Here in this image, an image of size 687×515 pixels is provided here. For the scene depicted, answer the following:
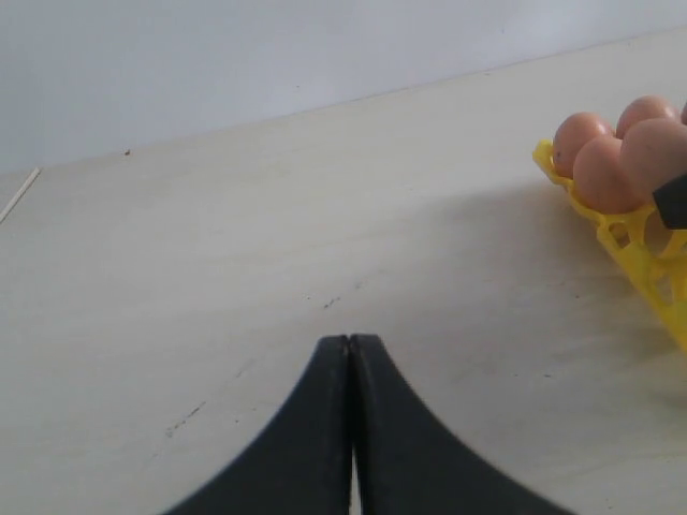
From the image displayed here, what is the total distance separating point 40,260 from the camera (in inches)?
19.25

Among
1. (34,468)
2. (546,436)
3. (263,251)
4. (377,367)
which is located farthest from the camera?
(263,251)

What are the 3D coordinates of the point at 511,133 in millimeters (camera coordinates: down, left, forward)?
(-100, -170, 530)

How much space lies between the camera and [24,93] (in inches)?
23.84

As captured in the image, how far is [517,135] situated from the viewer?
0.53m

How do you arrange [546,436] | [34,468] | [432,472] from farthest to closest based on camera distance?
[34,468]
[546,436]
[432,472]

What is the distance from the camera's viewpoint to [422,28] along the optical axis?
24.72 inches

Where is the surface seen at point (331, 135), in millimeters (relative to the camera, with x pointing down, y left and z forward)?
(-111, 12, 599)

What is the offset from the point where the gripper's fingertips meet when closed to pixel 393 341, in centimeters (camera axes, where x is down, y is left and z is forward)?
(3.6, -3.1, 21.3)

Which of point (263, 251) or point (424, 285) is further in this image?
point (263, 251)

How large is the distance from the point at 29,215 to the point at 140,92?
0.597 ft

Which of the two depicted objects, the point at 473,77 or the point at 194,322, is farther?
the point at 473,77

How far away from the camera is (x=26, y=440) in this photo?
0.32 m

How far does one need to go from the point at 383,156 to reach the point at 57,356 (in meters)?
0.34

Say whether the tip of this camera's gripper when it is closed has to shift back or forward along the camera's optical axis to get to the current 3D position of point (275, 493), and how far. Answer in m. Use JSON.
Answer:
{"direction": "back", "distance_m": 0.057}

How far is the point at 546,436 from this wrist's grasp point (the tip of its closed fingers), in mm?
193

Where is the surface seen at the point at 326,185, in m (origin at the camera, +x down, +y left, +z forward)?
(-0.047, 0.014, 0.511)

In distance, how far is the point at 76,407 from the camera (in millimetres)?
338

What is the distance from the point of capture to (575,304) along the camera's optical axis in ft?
1.09

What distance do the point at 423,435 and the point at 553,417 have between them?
231 millimetres

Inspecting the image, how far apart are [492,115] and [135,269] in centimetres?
39.0

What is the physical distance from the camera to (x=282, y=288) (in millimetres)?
396

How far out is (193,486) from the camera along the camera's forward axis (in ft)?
0.89

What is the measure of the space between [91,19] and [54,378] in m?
0.39

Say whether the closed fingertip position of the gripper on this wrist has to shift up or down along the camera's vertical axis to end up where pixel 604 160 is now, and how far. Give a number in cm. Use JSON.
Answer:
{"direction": "up", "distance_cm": 7.6}

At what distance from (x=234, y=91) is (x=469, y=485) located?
2.046 ft

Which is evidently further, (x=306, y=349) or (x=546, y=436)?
(x=306, y=349)
